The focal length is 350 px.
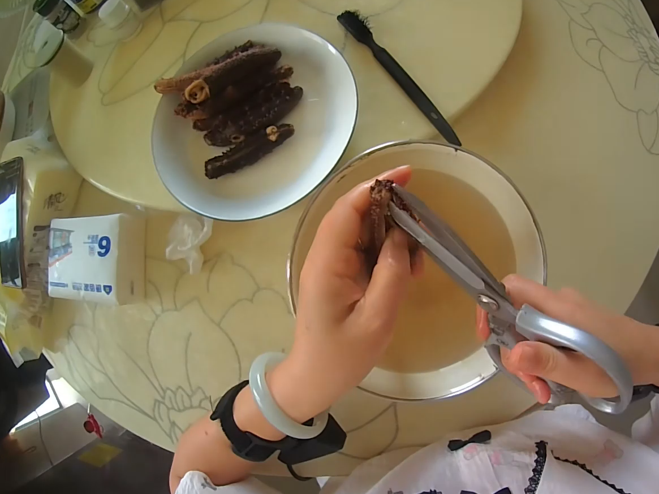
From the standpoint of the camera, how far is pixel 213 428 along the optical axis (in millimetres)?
245

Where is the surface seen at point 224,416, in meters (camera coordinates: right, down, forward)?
(-0.084, 0.127, 0.234)

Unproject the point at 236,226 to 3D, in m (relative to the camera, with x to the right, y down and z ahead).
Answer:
(-0.096, -0.021, 0.348)

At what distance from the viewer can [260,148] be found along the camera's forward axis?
0.28 meters

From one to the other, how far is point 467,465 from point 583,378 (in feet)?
0.46

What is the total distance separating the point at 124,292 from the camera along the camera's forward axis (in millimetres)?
317

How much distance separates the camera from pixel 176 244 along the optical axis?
339 millimetres

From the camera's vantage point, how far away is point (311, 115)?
0.30m

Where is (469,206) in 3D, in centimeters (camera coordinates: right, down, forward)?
(12.1, -3.6, 28.3)

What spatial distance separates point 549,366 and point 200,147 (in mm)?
325

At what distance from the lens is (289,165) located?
11.49 inches

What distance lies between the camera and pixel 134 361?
35.7 cm

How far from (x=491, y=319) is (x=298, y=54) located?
0.28 m

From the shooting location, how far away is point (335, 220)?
0.605ft

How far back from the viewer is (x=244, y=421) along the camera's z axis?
231mm

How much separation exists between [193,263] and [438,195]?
0.808 ft
